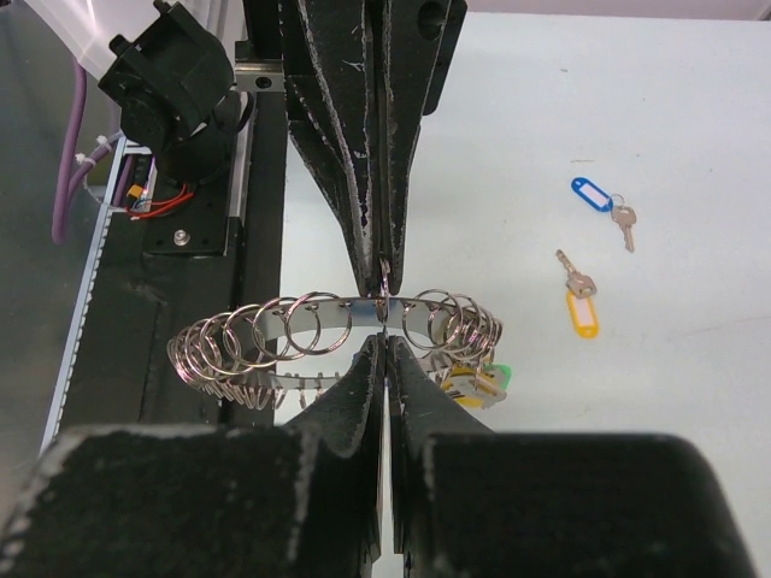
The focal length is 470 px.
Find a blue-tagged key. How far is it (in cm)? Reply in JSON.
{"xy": [582, 186], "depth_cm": 48.7}
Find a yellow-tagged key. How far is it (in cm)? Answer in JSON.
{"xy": [582, 307], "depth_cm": 42.7}
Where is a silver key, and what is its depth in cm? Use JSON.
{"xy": [622, 213], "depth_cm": 47.5}
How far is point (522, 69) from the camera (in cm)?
55.5
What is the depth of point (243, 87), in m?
0.174
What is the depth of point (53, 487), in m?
0.032
